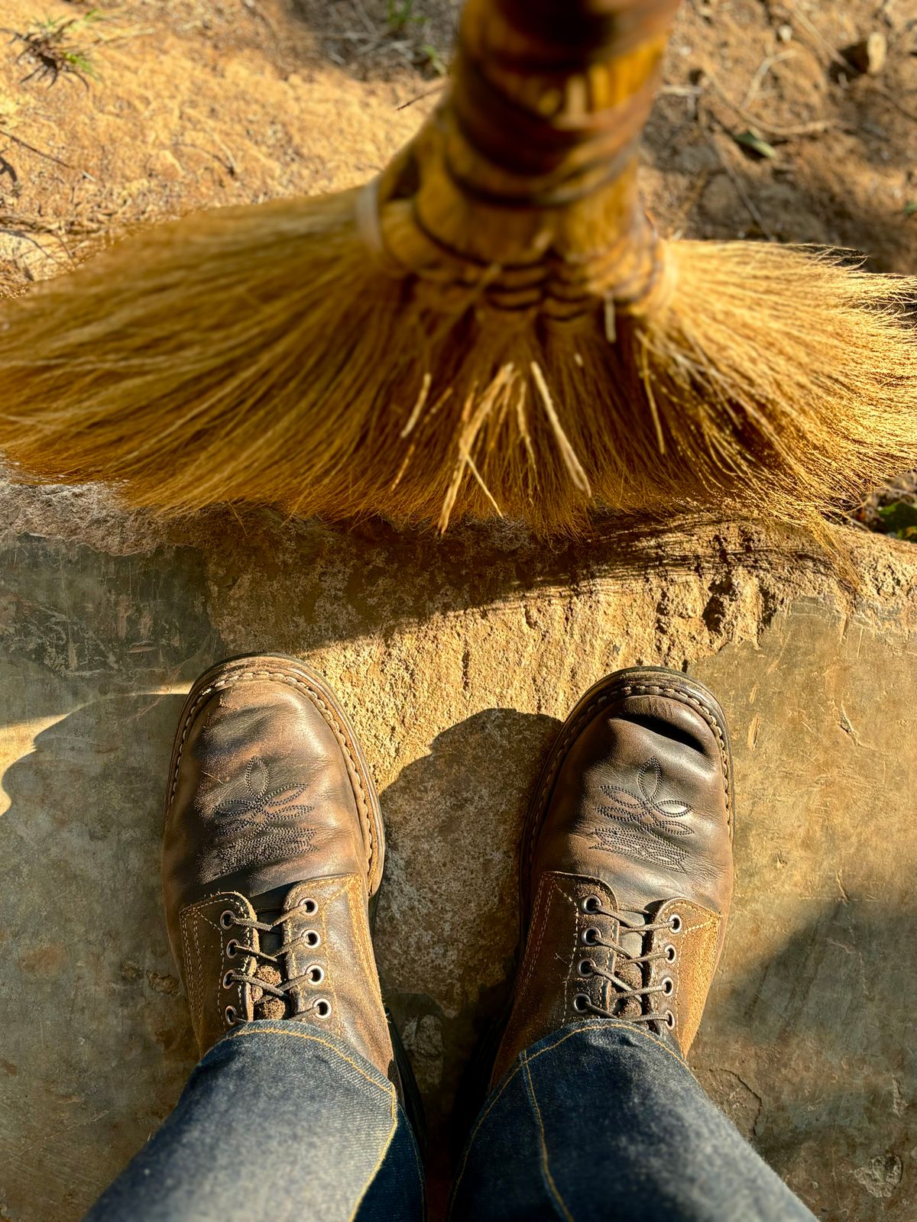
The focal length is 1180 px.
width of the brown leather boot located at [273, 858]?
[A] 0.11m [B] 0.07m
A
Could you estimate how far the brown leather boot located at [273, 858] is from the camera?
[A] 0.56m [B] 0.37m [C] 0.24m [D] 0.16m
A
How far away from the viewer does the boot tongue located at [269, 946] sit?
[A] 0.85m [B] 1.30m [C] 0.55m
C
